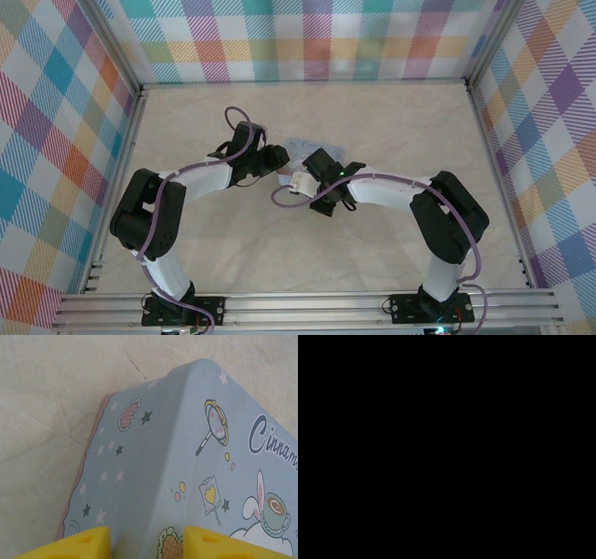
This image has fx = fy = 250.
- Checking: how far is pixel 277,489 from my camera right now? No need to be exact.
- 14 centimeters
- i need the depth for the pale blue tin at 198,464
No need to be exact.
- 10 centimeters
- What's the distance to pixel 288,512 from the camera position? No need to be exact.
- 15 centimeters
